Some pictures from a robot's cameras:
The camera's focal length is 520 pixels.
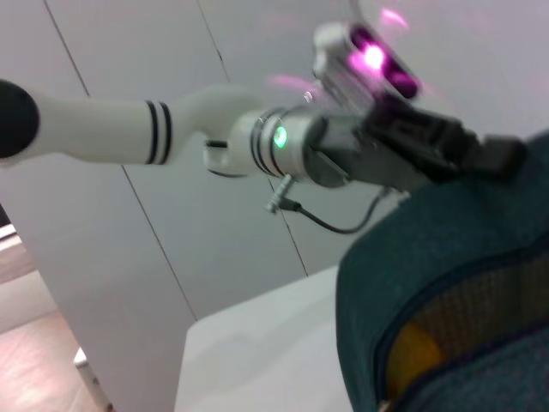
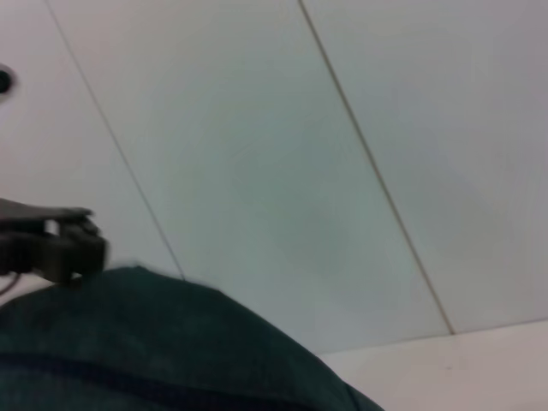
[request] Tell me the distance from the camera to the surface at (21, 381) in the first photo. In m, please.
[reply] 2.8
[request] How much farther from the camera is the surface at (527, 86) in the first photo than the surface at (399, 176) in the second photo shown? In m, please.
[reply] 0.2
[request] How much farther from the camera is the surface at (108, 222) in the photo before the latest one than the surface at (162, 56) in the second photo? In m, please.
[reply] 1.0
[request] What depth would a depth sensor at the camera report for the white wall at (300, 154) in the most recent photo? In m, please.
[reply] 0.6
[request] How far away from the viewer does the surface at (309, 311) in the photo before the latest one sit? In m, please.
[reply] 0.7
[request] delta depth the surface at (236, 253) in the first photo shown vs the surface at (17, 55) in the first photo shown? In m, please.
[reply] 0.3
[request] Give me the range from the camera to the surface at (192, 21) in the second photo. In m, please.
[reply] 0.6
